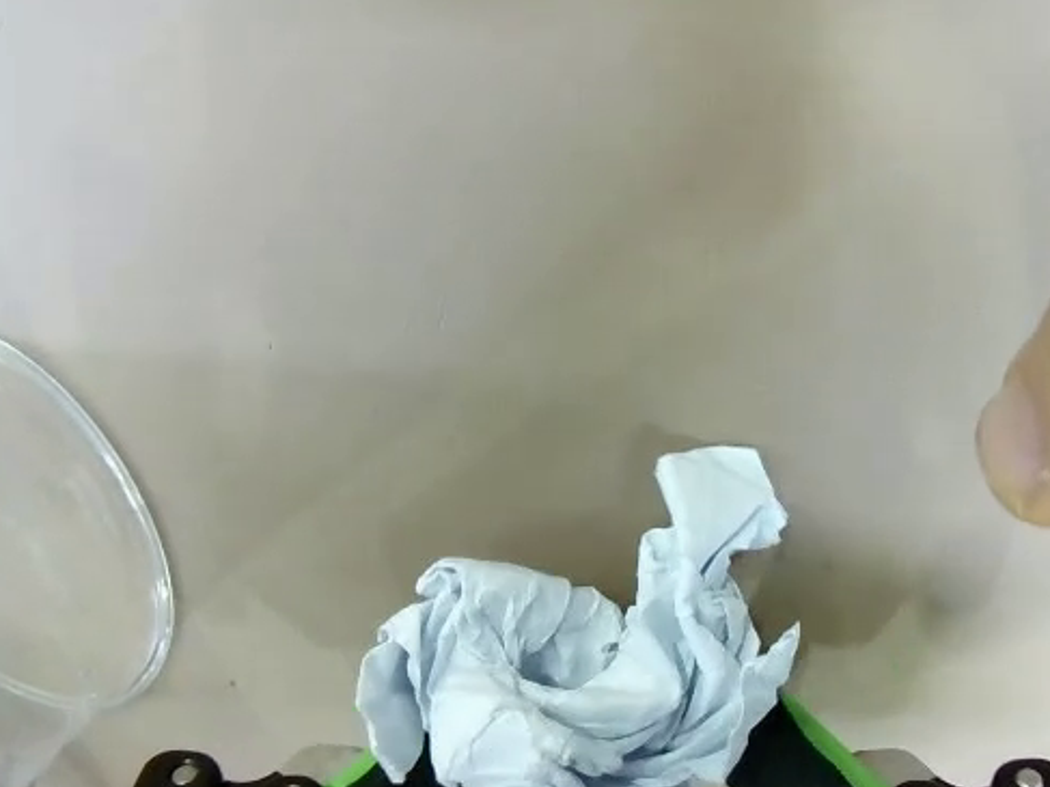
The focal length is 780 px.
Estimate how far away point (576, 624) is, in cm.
11.9
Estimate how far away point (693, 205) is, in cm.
10.3
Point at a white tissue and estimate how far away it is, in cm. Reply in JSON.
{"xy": [570, 712], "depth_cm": 10.9}
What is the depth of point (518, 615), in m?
0.113
